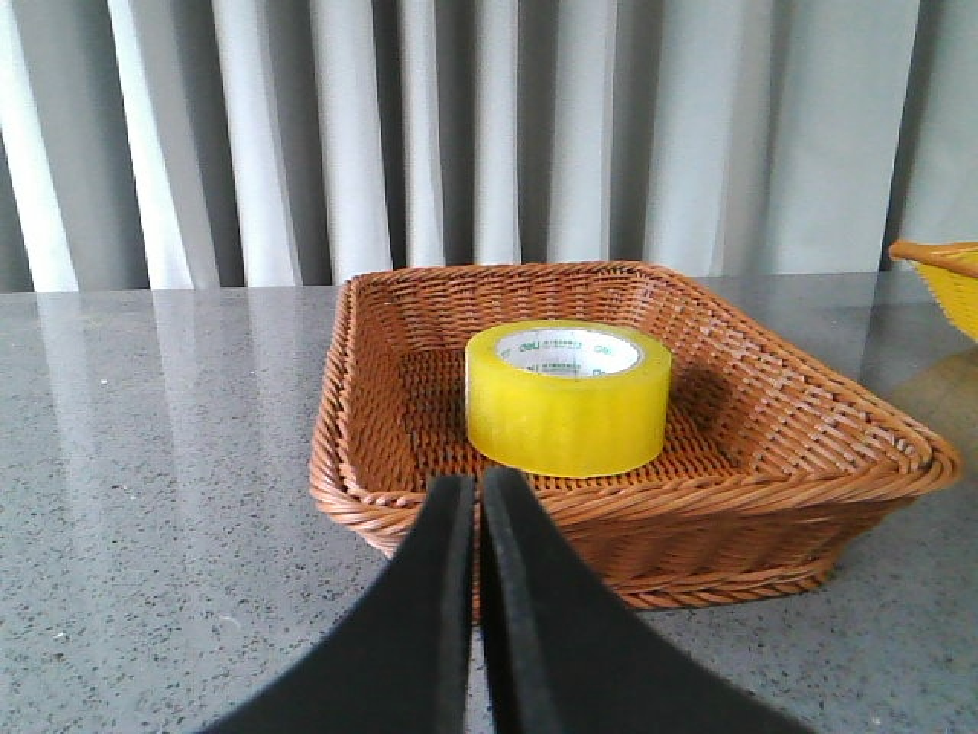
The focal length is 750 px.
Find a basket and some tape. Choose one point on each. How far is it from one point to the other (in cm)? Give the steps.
Basket: pixel (783, 459), depth ~ 36.2 cm
Tape: pixel (566, 396), depth ~ 35.8 cm
Offset in the image plane ~ 10.9 cm
Depth offset = 36.2 - 35.8 = 0.4 cm
Distance = sqrt(offset in the image plane**2 + depth offset**2) = sqrt(10.9**2 + 0.4**2) = 10.9 cm
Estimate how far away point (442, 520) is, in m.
0.097
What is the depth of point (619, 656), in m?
0.067
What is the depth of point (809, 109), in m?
0.735
